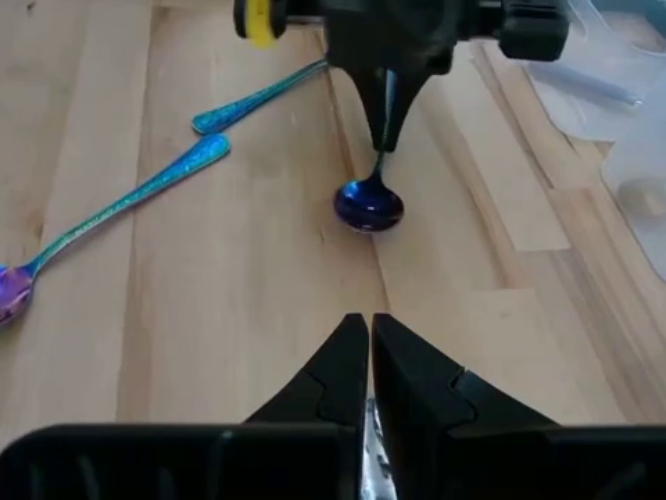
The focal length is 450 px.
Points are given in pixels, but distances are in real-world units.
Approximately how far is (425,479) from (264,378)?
0.519 feet

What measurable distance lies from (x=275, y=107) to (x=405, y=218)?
0.13 meters

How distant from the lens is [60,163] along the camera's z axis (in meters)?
0.27

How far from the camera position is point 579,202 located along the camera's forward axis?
12.69 inches

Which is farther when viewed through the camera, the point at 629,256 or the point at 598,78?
the point at 598,78

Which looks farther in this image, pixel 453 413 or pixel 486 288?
pixel 486 288

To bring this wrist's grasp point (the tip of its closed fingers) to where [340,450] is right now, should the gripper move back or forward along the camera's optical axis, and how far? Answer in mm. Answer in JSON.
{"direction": "back", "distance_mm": 74}

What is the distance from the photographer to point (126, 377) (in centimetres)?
20.7

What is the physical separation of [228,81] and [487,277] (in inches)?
9.05

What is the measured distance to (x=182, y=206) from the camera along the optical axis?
0.27 metres

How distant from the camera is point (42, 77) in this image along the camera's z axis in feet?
1.00

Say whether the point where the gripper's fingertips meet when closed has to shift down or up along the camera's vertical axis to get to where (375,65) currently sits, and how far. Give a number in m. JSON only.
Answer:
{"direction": "up", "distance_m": 0.105}

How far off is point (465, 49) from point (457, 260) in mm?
238

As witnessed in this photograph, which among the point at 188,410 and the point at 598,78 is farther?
the point at 598,78

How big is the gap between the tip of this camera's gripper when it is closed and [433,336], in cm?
14.5

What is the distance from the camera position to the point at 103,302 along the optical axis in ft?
0.74

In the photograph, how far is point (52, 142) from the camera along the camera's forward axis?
27.6 centimetres

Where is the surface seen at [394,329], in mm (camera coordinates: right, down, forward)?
(13, 17, 96)

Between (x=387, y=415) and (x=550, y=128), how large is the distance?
348 millimetres

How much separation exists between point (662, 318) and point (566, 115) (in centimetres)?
18.3

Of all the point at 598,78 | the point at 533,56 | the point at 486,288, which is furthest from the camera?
the point at 598,78

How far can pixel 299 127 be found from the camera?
319 millimetres

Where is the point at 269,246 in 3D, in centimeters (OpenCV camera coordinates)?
(-3.6, -0.2, 25.9)

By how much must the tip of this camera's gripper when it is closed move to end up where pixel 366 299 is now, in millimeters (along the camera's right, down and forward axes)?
(9, 8, 142)

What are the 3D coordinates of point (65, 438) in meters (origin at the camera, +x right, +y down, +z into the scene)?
(-0.021, 0.015, 0.034)

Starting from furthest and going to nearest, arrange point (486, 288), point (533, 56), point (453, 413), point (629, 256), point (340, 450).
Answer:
point (629, 256)
point (486, 288)
point (533, 56)
point (453, 413)
point (340, 450)

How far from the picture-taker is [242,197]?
0.28 meters
